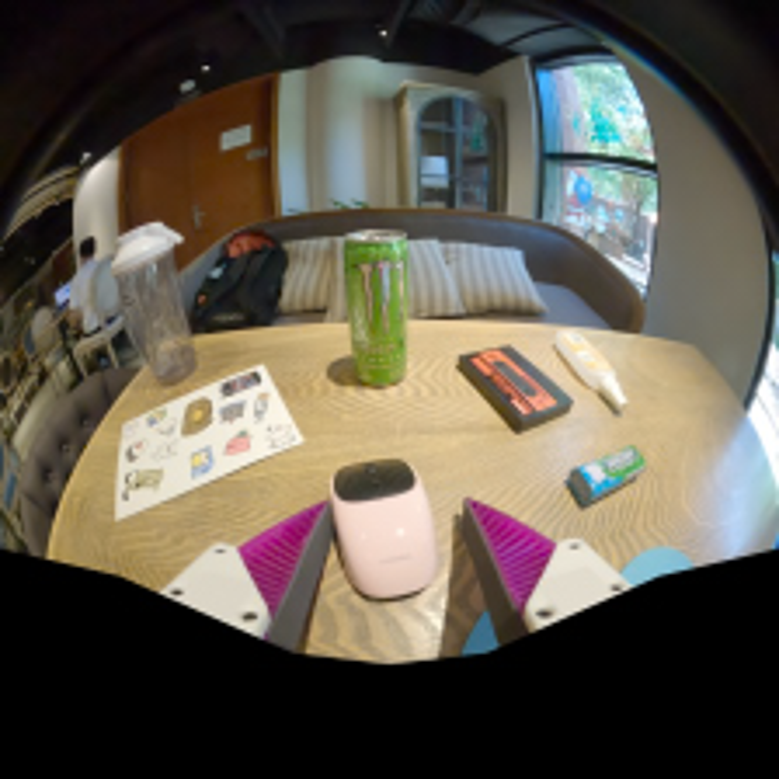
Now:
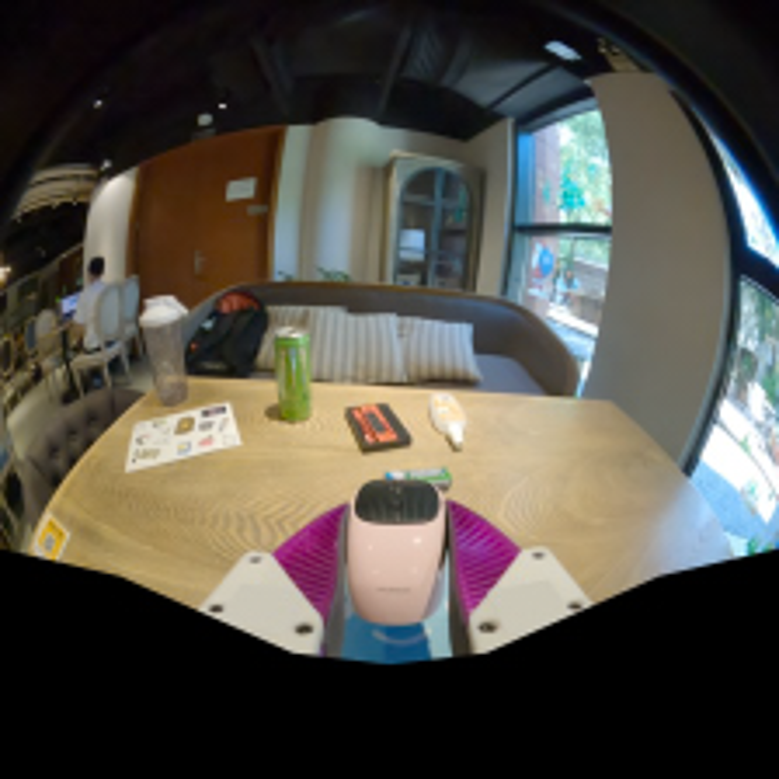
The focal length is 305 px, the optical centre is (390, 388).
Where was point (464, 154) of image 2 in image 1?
[480, 86]
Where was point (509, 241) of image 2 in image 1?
[540, 168]
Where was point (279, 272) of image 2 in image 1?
[290, 210]
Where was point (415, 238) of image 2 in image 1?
[437, 164]
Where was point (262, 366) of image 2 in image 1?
[288, 310]
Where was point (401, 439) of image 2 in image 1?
[561, 404]
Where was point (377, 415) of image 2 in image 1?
[510, 366]
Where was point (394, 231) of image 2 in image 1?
[414, 158]
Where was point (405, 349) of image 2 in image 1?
[457, 277]
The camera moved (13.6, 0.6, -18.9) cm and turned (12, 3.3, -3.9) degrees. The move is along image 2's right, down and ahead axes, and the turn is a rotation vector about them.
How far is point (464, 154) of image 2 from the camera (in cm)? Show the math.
Match in image 1: (480, 86)
Lens distortion: too large to triangulate
Depth by eye ≈ 244.2 cm
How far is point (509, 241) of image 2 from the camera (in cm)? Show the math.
Match in image 1: (540, 168)
Lens distortion: too large to triangulate
Depth by eye ≈ 209.2 cm
